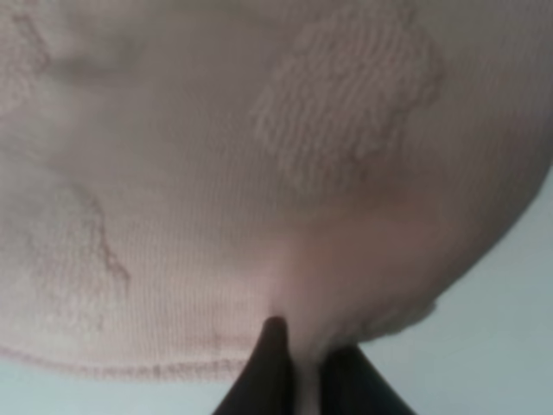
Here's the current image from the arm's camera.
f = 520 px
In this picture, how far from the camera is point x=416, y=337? 140 millimetres
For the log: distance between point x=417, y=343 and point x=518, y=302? 29 millimetres
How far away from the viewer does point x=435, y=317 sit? 138 millimetres
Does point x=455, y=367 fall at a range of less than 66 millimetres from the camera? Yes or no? no
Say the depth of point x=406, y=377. 143 millimetres
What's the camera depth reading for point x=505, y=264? 136 millimetres
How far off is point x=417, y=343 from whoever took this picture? 140 millimetres
